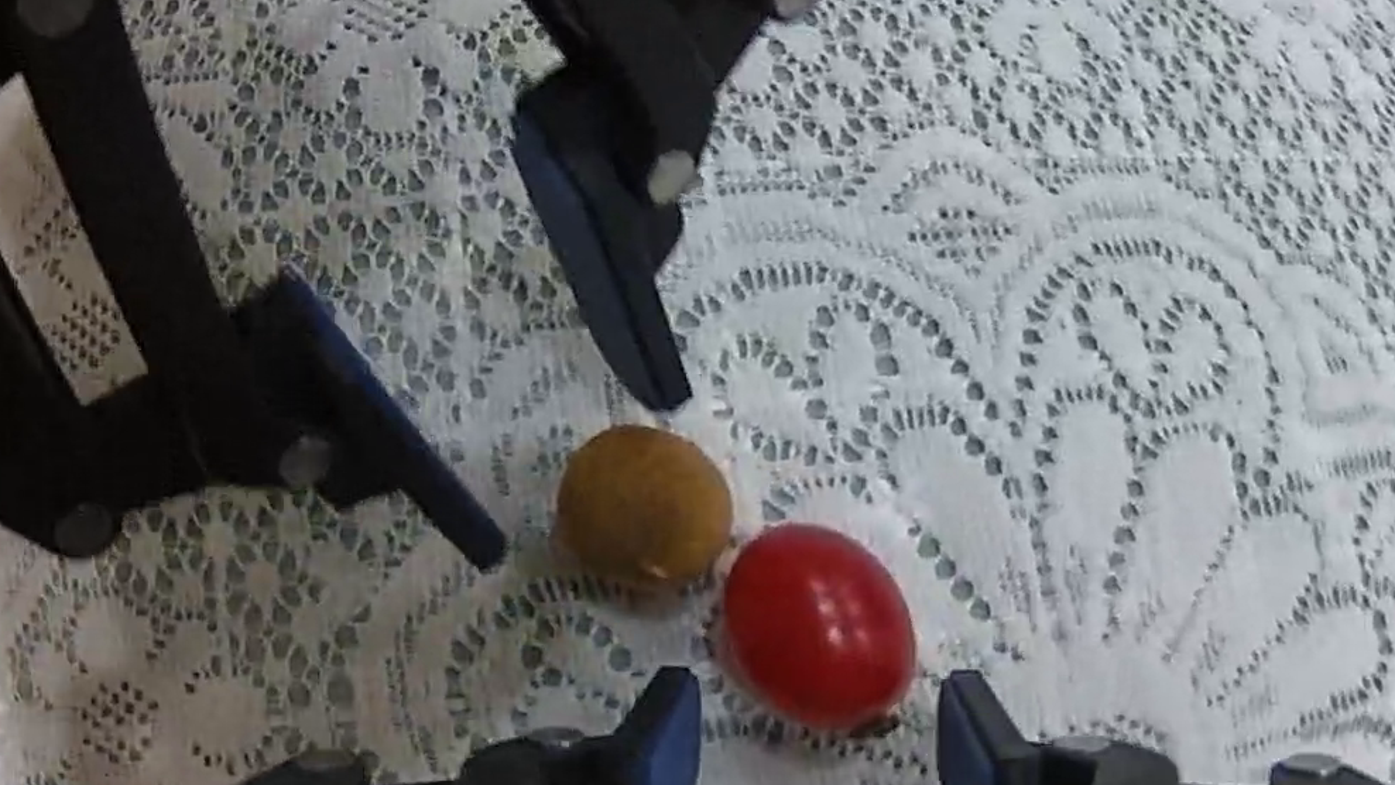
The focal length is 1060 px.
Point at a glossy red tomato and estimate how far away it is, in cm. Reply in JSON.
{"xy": [818, 630], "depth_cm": 15.9}
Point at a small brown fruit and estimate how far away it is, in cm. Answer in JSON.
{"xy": [644, 508], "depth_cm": 16.6}
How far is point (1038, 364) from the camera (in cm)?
20.4
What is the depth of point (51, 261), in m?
0.170
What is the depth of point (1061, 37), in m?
0.224
